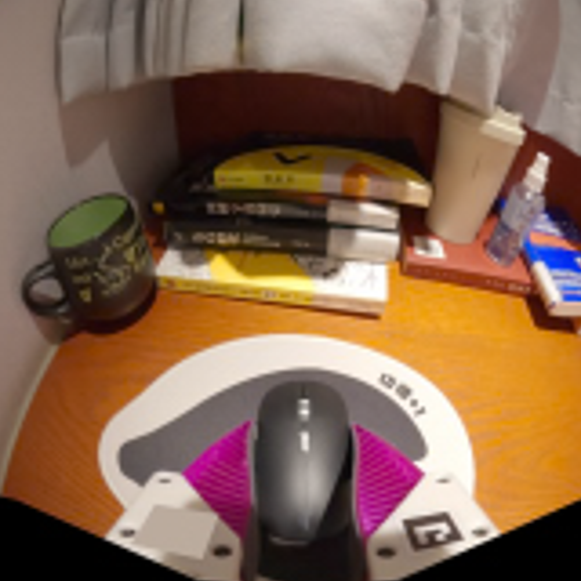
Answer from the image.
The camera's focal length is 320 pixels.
### Check whether the dark grey computer mouse seen at (x=303, y=452) lies at a greater depth than the wooden desk seen at (x=510, y=390). True or false?
False

### How far off is the round grey mouse mat seen at (x=219, y=383) from whoever took this picture, in millimetres?
226 millimetres

### What is the distance between the camera and the surface at (x=506, y=415), in millimetres?
199 millimetres

### Camera distance of the surface at (x=372, y=274), in millimetres?
274 millimetres

### So how far away from us is the green mug seen at (x=92, y=256) in this picture, in millimetres?
201 millimetres

